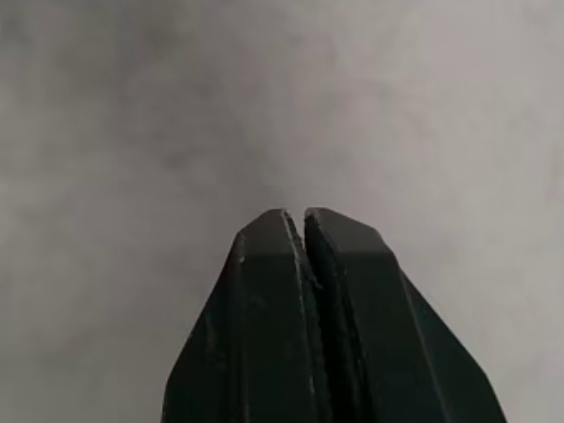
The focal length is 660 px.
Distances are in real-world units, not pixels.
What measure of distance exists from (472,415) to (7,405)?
7.1 cm

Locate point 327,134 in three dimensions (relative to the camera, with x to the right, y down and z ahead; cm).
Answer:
(0.9, -1.6, 13.7)

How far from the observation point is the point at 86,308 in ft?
0.356

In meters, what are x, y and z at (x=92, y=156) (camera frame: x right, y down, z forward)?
(-0.032, -0.009, 0.109)

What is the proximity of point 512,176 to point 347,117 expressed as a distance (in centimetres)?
5.3

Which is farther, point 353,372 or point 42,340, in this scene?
point 42,340

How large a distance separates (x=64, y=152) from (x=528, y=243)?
0.385 feet

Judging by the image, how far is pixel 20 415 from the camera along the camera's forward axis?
0.102m

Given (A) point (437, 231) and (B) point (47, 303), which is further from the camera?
(A) point (437, 231)

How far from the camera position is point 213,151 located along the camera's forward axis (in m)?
0.122

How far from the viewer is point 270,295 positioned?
72mm

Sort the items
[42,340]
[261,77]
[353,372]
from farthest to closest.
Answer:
[261,77] > [42,340] > [353,372]

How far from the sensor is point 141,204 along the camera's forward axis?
0.114 meters

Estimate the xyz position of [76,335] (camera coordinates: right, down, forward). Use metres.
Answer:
(-0.034, 0.020, 0.107)

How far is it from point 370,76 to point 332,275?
0.254 feet

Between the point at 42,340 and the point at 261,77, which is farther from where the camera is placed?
the point at 261,77

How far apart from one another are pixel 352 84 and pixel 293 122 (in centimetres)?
1.7

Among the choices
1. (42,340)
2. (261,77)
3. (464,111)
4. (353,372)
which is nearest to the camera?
(353,372)

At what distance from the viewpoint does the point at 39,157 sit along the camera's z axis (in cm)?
10.4

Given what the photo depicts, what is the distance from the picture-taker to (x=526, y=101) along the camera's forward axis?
6.70 inches

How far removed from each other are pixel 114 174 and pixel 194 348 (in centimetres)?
5.0

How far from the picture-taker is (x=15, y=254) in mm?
102

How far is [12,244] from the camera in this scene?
10.2cm
